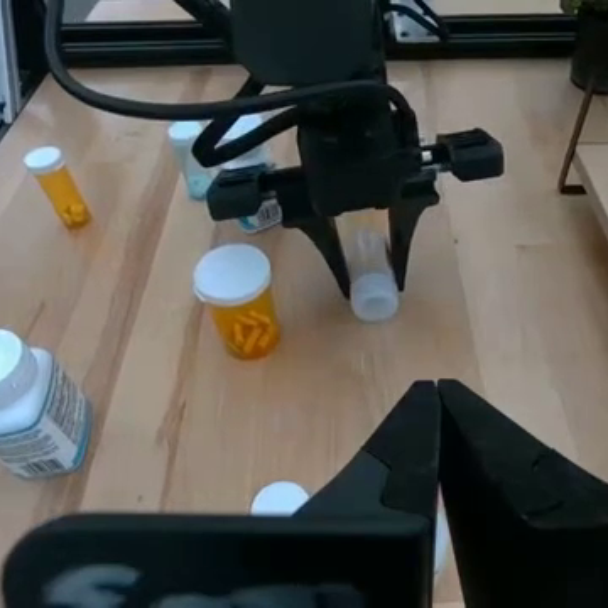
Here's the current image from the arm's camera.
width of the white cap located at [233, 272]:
0.045 m
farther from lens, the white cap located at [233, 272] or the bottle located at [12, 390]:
the white cap
